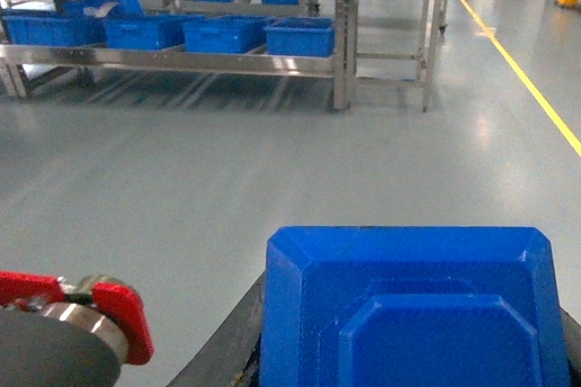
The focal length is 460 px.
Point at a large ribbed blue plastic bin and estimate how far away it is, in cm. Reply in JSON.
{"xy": [400, 330], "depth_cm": 6.2}
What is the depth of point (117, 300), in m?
0.392
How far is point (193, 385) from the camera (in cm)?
6.4
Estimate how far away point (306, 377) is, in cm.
6.1
